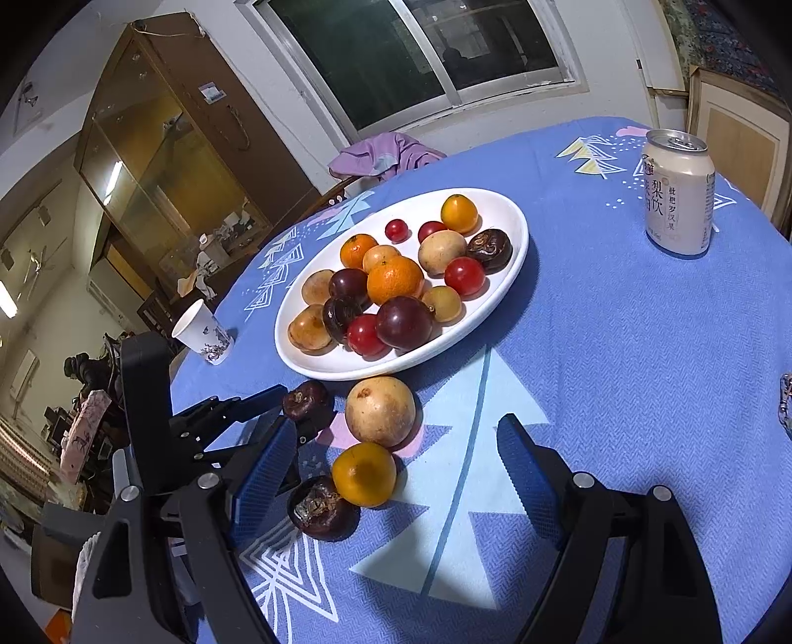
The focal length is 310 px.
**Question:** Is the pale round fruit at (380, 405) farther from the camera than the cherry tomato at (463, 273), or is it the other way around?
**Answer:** the cherry tomato

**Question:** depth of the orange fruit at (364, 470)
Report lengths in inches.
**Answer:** 6.0 inches

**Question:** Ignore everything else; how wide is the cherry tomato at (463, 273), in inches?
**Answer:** 1.2 inches

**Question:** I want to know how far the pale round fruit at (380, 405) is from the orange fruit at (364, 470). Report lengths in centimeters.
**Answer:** 3.9 centimeters

